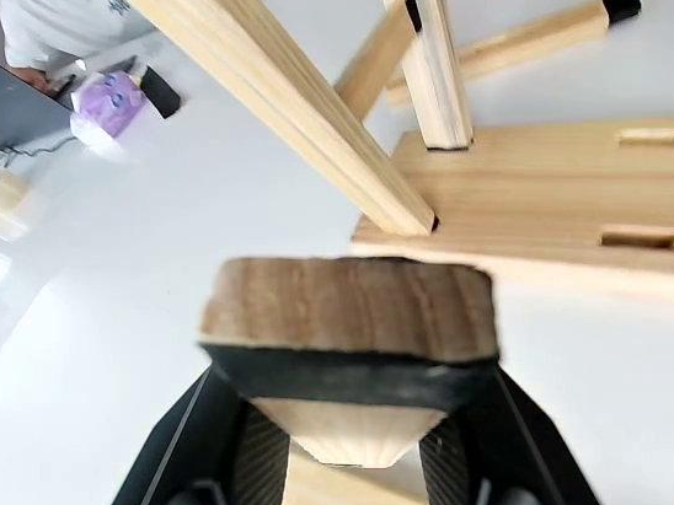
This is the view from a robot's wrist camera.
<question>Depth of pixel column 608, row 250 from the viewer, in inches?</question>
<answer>From the lens, pixel column 608, row 250 is about 8.6 in away.</answer>
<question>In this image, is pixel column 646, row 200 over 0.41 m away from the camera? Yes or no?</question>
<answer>no</answer>
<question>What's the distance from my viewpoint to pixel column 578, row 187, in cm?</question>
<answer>In camera coordinates, pixel column 578, row 187 has a depth of 25.2 cm.</answer>
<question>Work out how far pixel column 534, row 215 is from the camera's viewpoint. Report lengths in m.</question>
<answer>The depth of pixel column 534, row 215 is 0.252 m.</answer>
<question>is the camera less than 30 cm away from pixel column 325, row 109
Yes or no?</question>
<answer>yes</answer>
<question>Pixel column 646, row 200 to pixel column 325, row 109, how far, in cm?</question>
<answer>The distance separating pixel column 646, row 200 and pixel column 325, row 109 is roughly 20.0 cm.</answer>
